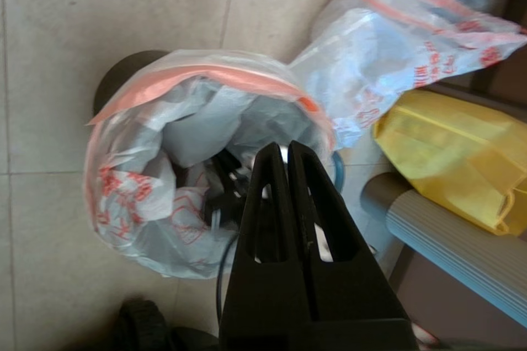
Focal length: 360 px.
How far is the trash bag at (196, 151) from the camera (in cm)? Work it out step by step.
Actual size ≈ 24.2 cm
Opposite edges: (107, 243), (282, 64)
Apparent size = √((282 − 107)² + (243 − 64)²) = 250 px
Depth = focal length × actual size ÷ apparent size = 360 × 24.2 ÷ 250 = 34.8 cm
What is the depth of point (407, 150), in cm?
80.7
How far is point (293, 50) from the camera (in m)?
0.672
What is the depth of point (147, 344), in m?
0.641
